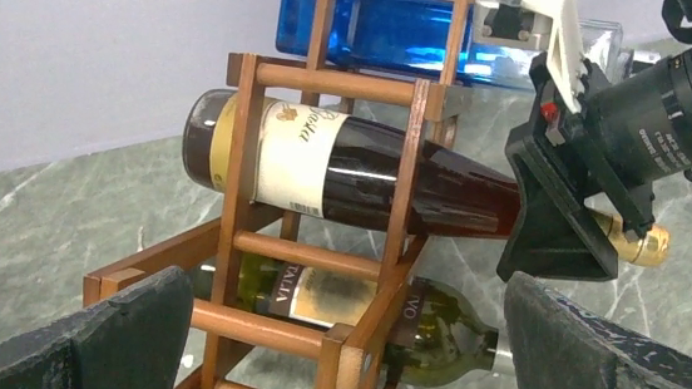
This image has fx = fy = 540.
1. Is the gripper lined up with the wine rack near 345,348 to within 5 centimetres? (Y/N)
N.
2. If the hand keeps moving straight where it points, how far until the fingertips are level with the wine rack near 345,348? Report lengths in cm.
About 1.4 centimetres.
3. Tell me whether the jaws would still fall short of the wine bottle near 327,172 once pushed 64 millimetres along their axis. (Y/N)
Y.
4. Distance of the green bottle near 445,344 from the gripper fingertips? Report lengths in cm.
About 22.5 centimetres.
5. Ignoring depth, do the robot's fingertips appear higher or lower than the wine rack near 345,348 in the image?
Higher.
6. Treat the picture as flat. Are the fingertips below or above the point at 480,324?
Above.
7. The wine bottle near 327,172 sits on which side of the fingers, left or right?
Left.
